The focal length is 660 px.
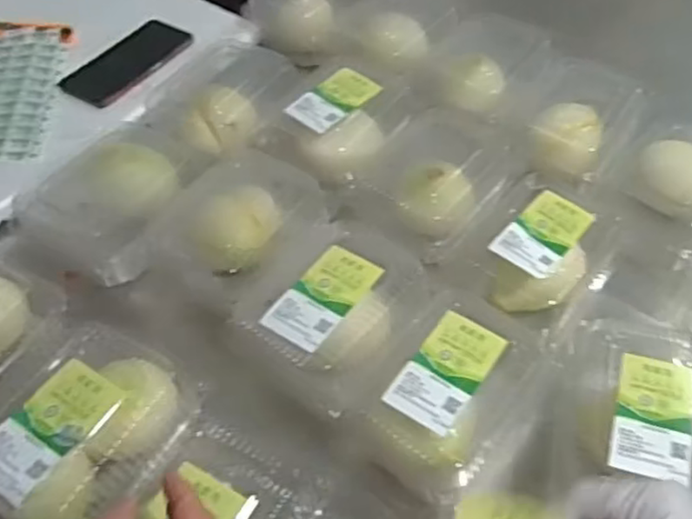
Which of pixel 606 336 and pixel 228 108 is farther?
pixel 228 108

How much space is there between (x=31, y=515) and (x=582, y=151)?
0.614 metres

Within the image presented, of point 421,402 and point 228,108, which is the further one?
point 228,108

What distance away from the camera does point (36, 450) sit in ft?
1.839

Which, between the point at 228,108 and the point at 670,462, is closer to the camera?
the point at 670,462

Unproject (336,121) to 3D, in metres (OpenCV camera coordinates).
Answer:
(-0.004, -0.155, 0.748)

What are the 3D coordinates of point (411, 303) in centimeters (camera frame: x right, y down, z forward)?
(6.7, 4.1, 62.3)

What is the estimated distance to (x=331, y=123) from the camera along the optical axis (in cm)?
74.5

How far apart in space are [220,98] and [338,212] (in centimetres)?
21.3

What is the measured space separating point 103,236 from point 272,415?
0.812ft

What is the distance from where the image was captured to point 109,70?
93.7 centimetres

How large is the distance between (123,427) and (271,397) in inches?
4.63

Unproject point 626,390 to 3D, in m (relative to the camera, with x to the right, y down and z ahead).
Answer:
(0.231, 0.108, 0.506)

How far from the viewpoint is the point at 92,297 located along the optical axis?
31.86 inches

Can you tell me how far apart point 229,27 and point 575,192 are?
555 mm

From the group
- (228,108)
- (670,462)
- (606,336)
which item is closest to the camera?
(670,462)

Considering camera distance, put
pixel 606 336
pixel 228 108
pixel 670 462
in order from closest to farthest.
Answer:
pixel 670 462
pixel 606 336
pixel 228 108

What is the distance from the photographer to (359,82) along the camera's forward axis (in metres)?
0.775

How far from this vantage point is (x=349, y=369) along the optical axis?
58.0 centimetres

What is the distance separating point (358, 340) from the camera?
1.901ft

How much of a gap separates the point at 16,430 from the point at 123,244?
8.12 inches

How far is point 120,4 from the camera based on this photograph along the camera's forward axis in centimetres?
102.5

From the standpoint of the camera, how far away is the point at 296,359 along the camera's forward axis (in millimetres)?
579
